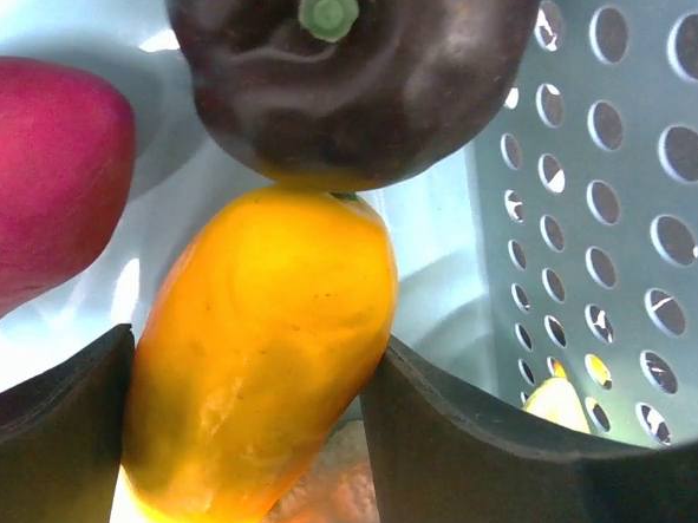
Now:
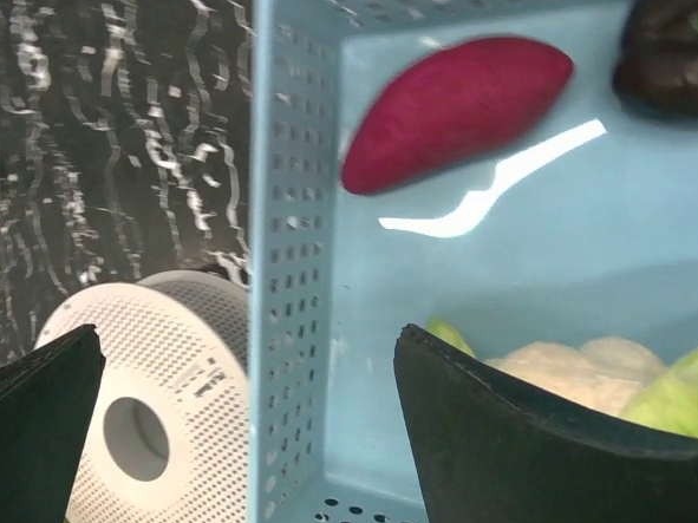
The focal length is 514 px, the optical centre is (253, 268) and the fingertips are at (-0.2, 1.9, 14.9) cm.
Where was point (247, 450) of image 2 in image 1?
out of view
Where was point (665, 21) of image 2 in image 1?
[240, 16]
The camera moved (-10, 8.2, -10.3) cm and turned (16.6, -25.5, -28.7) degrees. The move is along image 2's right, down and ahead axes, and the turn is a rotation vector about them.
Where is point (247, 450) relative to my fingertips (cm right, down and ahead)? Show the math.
In image 1: out of view, so can't triangulate
Depth by eye: about 27.5 cm
Right of the camera = (x - centre x) * depth / focal length = (247 - 253) * 27.5 / 514 = -0.3 cm
Down from the camera = (y - centre y) * depth / focal length = (450 - 268) * 27.5 / 514 = 9.7 cm
Offset = (right, down, depth) - fingertips = (-0.3, 9.7, 27.5) - (-0.2, 1.9, 14.9) = (-0.1, 7.8, 12.6) cm
Between the fingers? no
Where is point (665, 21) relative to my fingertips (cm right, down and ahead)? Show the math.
In image 1: (240, 16)
Lens distortion: small
With the camera's turn undone = (240, 16) rotated by (-16.6, 25.5, 28.7) degrees = (561, 241)
Parallax in y = 241 - 21 = 220 px
Pixels from centre = 241 - 268 = -27 px
Depth = (focal length * move down - pixels from centre * move ahead) / parallax = (514 * 8.2 - (-27) * (-10.3)) / 220 = (4214.8 - 278.1) / 220 = 3936.7 / 220 = 17.9 cm
Right of the camera: about 14.6 cm
Down from the camera: about -8.7 cm
Offset = (right, down, depth) - fingertips = (14.6, -8.7, 17.9) - (-0.2, 1.9, 14.9) = (14.8, -10.6, 3.0) cm
Between the fingers? no
